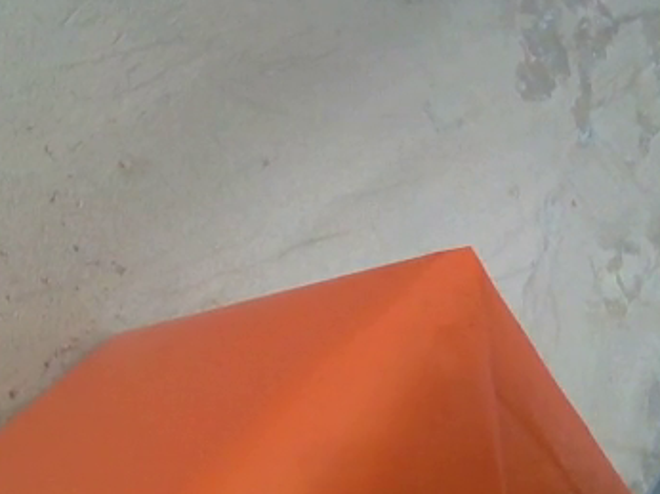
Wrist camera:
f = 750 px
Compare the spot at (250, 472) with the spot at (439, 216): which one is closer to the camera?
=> spot at (250, 472)
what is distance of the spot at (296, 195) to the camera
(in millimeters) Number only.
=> 299
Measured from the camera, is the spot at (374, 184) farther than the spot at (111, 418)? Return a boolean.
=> true
